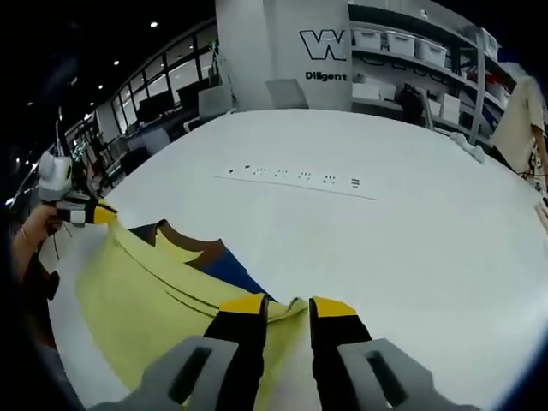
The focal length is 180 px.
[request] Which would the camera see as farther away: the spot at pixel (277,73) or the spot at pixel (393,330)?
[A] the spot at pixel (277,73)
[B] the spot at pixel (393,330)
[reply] A
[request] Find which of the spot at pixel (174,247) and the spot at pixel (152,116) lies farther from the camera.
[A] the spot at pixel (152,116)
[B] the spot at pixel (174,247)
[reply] A
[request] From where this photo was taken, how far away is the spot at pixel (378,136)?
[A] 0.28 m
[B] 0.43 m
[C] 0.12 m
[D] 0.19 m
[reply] B
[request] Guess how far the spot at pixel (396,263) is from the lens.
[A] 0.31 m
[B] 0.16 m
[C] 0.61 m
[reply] B
